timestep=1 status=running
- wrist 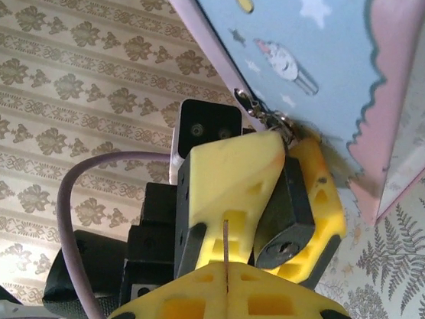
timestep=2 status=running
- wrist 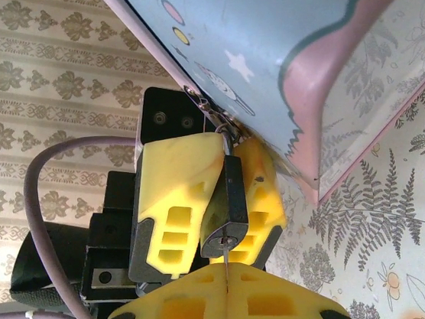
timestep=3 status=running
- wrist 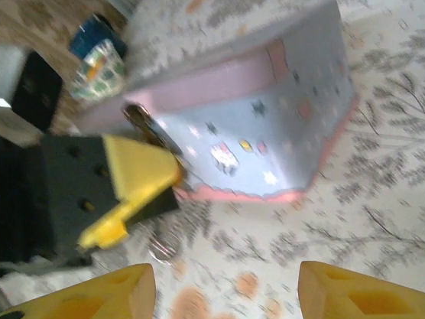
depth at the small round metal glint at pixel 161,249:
29.1 centimeters
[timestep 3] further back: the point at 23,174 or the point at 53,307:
the point at 23,174
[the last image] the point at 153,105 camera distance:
16.7 centimeters
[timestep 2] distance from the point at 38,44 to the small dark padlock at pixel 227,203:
77.5 centimeters
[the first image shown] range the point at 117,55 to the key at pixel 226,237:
76.0 centimeters
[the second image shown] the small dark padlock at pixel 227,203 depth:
10.0 centimeters
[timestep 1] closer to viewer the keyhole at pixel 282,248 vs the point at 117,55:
the keyhole at pixel 282,248
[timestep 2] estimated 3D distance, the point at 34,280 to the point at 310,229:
26.3 centimeters
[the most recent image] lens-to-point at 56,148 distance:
15.0 centimeters
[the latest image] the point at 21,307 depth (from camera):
6.9 centimeters
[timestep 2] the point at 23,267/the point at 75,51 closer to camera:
the point at 23,267
